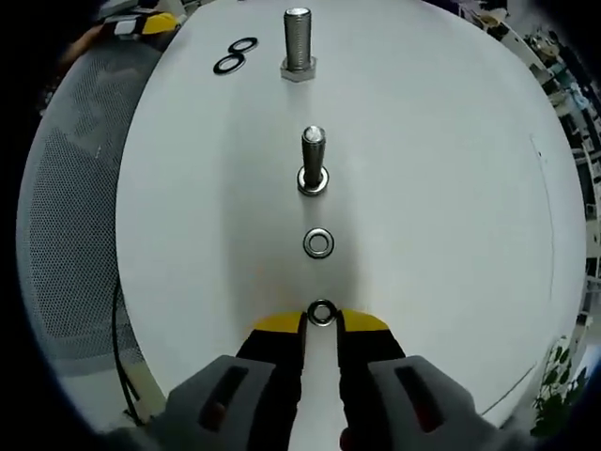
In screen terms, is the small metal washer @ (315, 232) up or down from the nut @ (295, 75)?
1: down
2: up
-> 1
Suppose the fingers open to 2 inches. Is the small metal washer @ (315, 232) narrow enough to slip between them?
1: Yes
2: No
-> 1
